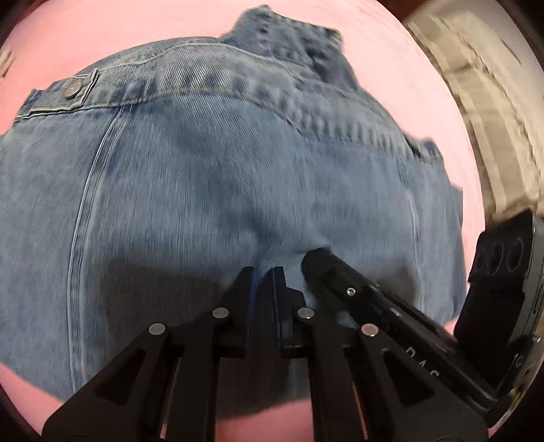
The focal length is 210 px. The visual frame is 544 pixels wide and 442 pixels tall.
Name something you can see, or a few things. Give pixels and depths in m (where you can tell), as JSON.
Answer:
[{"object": "faded blue denim jeans", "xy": [238, 177], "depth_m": 0.148}, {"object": "pink sheeted bed", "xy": [408, 85]}]

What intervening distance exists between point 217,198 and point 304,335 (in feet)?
0.353

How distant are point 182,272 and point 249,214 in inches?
2.43

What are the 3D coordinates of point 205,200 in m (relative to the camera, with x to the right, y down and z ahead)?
(-0.046, -0.014, 0.145)

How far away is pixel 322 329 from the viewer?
2.87 inches

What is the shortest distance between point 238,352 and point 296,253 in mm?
95

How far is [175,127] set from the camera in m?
0.145

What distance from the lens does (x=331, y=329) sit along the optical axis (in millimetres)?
73

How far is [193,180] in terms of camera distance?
5.71 inches

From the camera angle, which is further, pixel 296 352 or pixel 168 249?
pixel 168 249

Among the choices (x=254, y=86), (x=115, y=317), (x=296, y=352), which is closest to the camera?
(x=296, y=352)

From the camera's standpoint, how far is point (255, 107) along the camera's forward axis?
0.153 meters

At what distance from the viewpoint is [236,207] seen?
0.485 ft

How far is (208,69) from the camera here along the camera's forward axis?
142mm

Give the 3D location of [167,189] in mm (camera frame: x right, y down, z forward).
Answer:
(-75, -22, 139)

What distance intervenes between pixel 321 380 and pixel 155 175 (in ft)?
0.518

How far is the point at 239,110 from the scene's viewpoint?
0.486ft
